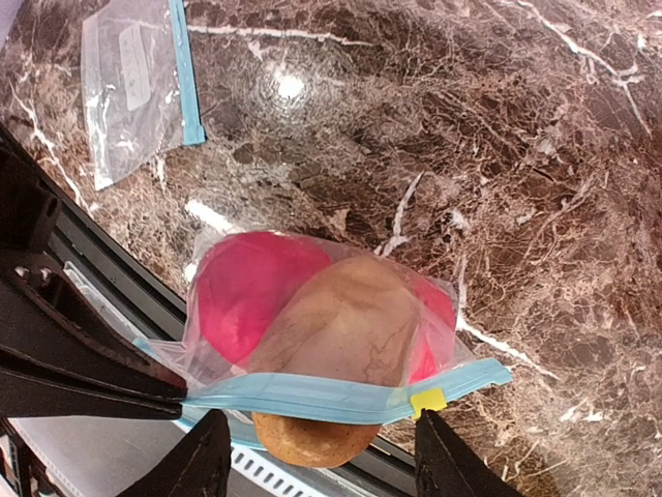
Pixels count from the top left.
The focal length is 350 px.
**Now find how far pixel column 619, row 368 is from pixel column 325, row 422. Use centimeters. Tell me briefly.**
A string stretched from pixel column 325, row 422 to pixel column 619, row 368 would measure 25.2 centimeters.

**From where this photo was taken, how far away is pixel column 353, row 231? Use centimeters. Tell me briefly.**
The estimated depth of pixel column 353, row 231 from the camera is 23.7 centimeters.

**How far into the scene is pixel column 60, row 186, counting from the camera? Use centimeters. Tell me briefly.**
Pixel column 60, row 186 lies at roughly 30.2 centimeters from the camera.

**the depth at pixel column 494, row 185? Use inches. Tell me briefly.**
Relative to the camera, pixel column 494, row 185 sits at a depth of 8.3 inches.

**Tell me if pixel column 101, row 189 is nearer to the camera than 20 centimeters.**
no

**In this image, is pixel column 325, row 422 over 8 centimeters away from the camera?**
yes

